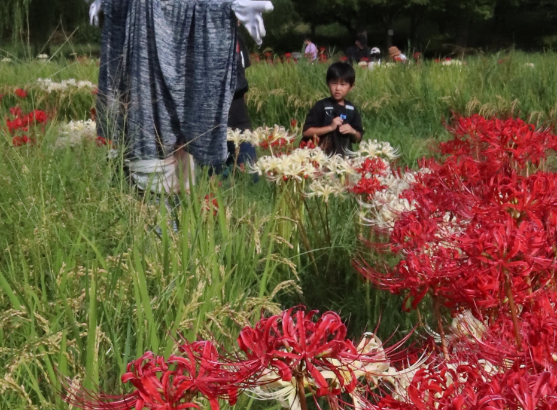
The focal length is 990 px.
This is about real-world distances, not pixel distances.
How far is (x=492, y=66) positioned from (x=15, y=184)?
6.56 metres

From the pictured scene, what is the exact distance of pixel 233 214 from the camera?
3333 millimetres

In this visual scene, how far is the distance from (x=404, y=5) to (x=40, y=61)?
16.0 m

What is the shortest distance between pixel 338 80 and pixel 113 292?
3239 millimetres

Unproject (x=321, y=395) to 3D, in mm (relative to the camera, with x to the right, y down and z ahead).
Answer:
(47, 209, 1092)

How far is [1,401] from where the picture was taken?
69.9 inches

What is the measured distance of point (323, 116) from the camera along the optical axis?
5316 mm

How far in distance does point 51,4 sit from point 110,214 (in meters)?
16.9

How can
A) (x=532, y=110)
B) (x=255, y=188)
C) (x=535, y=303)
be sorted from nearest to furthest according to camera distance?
(x=535, y=303) < (x=255, y=188) < (x=532, y=110)

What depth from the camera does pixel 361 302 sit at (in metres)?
2.86

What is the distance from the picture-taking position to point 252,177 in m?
4.84

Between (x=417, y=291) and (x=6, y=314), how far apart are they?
2.36 feet

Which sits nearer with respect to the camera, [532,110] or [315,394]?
[315,394]

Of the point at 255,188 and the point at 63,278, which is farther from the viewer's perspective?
the point at 255,188

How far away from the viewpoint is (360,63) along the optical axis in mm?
10522

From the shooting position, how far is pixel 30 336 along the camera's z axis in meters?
1.96

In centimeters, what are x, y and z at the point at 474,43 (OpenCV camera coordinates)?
(598, -497, 3094)

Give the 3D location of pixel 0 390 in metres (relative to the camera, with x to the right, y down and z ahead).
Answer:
(-0.51, 0.34, 1.77)

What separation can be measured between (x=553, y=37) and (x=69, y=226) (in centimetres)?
2708

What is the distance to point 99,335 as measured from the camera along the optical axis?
201 centimetres

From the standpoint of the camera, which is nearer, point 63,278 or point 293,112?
point 63,278

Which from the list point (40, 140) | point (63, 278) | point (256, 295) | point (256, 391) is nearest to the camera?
point (256, 391)

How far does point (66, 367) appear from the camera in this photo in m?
1.79
